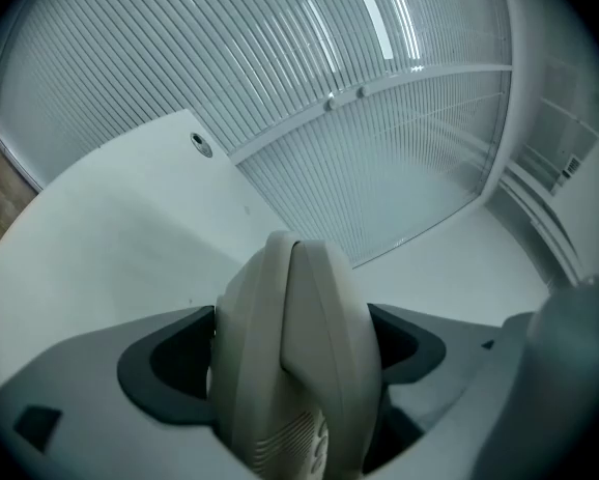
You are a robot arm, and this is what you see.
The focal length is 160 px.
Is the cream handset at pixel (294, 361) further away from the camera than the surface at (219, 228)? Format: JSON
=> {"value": false}
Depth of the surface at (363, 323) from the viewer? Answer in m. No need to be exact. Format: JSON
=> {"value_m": 0.06}
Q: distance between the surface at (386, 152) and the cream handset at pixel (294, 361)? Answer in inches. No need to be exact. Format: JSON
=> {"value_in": 27}
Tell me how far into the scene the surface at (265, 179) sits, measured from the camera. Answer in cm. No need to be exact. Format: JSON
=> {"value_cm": 49}
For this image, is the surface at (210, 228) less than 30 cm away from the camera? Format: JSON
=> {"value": true}
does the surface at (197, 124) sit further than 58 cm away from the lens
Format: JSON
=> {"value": false}
